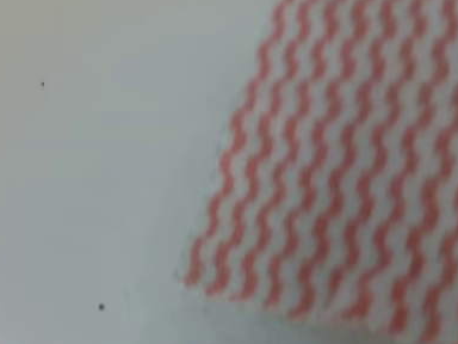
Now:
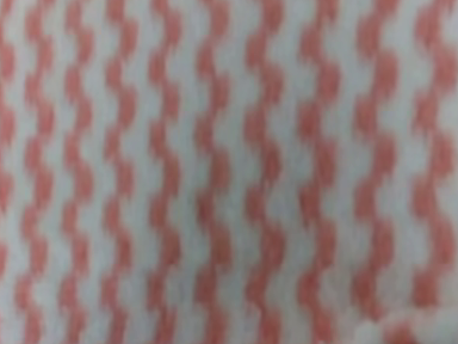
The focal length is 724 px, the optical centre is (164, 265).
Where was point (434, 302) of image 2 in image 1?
out of view
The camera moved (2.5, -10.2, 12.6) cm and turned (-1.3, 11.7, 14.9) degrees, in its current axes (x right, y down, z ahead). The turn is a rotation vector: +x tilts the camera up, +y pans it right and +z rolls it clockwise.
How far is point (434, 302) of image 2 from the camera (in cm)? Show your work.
Same point in image 1: out of view, so can't triangulate
Depth by eye: about 16.5 cm
